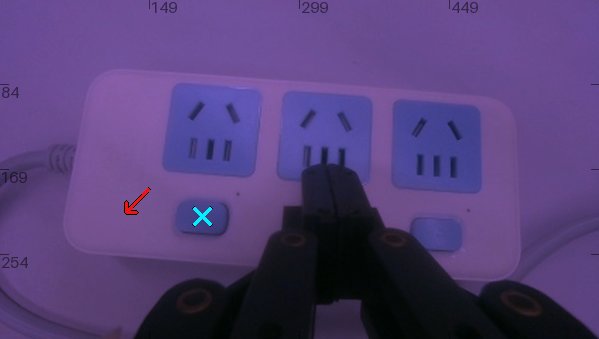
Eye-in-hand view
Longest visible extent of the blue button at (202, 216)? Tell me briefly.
Somewhere around 1.8 centimeters.
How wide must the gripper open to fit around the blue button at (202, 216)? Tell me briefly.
The blue button at (202, 216): about 1.1 centimeters.
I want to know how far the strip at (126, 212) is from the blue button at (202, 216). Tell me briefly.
Looks like 2.7 centimeters.
